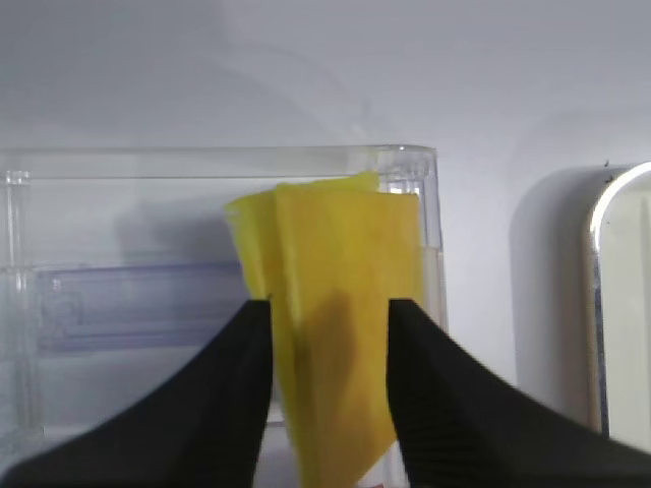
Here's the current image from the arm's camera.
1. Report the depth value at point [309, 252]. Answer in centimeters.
13.1 centimeters
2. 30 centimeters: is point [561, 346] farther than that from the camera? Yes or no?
no
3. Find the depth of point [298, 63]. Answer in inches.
8.4 inches
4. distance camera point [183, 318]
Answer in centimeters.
21.3 centimeters
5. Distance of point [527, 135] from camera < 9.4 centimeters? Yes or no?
no
